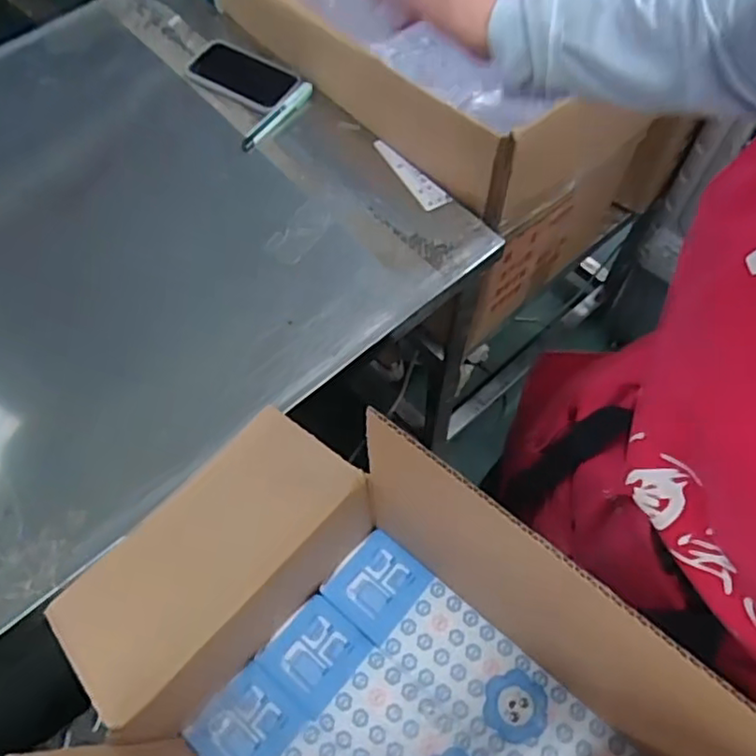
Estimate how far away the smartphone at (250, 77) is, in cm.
80.6
